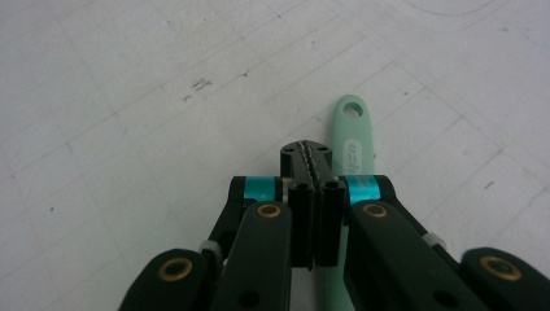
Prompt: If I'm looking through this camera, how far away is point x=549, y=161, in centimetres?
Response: 11.1 cm

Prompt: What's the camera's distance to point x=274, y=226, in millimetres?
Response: 62 mm

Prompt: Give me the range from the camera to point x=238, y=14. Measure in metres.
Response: 0.150 m

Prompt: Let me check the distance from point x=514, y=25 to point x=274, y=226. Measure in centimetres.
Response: 16.2 cm

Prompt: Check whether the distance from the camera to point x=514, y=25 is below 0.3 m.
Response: yep

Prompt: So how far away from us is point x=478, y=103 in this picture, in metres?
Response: 0.122 m

